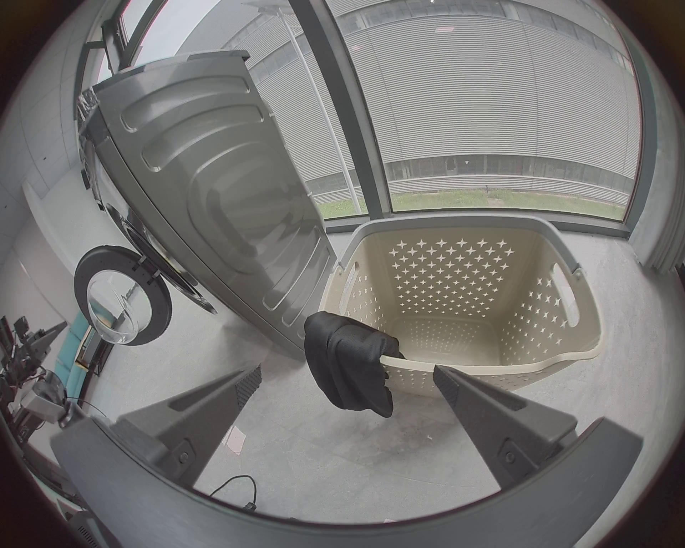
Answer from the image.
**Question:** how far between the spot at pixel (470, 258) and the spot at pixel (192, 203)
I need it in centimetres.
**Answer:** I'd say 53.8 cm.

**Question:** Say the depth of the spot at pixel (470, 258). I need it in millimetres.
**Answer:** About 337 mm.

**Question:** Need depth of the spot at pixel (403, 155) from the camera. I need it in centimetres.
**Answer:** It's about 69.9 cm away.

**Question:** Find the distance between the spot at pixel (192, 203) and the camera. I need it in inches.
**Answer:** The camera is 9.9 in from the spot at pixel (192, 203).

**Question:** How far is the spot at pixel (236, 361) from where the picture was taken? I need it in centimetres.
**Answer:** About 66.2 cm.

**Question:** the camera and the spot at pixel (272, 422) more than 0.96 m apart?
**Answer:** No

